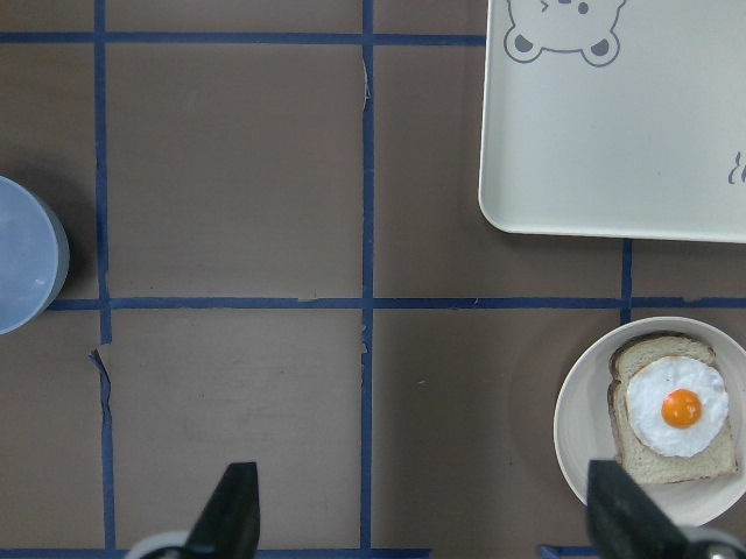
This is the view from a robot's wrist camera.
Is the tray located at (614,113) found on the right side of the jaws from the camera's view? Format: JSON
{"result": true}
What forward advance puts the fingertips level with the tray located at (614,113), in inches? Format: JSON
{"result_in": 13.8}
